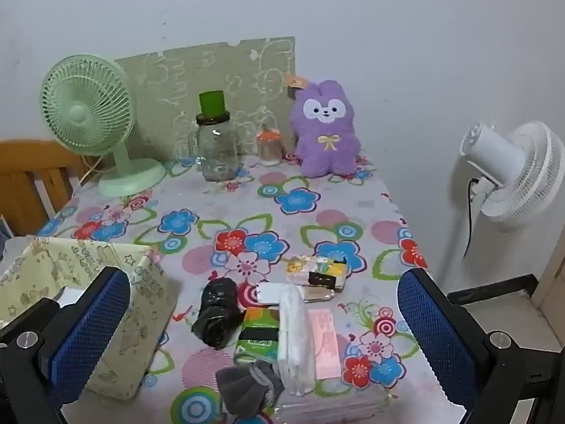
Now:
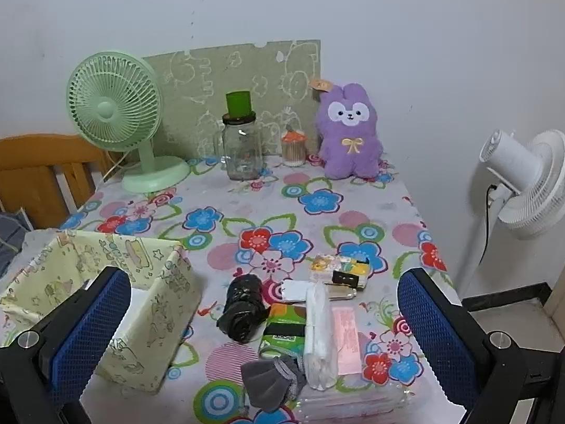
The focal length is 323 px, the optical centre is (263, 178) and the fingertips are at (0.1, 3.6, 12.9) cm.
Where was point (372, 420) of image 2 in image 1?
out of view
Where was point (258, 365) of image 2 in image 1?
[233, 371]
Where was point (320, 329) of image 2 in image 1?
[293, 334]
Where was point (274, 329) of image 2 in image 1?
[249, 334]
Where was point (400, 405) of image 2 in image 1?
[382, 409]
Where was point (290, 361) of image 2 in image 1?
[265, 367]
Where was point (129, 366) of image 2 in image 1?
[103, 375]
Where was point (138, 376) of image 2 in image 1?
[113, 385]
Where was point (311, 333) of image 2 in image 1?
[285, 338]
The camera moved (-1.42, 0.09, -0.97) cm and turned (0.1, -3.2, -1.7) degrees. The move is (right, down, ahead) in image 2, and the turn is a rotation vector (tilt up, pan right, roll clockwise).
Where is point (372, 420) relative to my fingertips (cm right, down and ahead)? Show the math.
Match in image 1: out of view, so can't triangulate
Depth by eye ≈ 21.9 cm
Right of the camera ≈ 9.9 cm
Down from the camera ≈ 21.9 cm
Offset = (right, down, depth) - fingertips = (9.9, 21.9, 21.9) - (0.1, 3.6, 12.9) = (9.8, 18.3, 9.0) cm
Is that point where the fingertips would close? no
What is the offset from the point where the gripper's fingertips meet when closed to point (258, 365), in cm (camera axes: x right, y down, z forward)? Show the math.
Match in image 1: (233, 371)
Lens distortion: too large to triangulate
Depth by eye ≈ 27.5 cm
Right of the camera ≈ -0.5 cm
Down from the camera ≈ 18.1 cm
Offset = (right, down, depth) - fingertips = (-0.5, 18.1, 27.5) - (0.1, 3.6, 12.9) = (-0.6, 14.5, 14.6) cm
Is that point where the fingertips would close? no
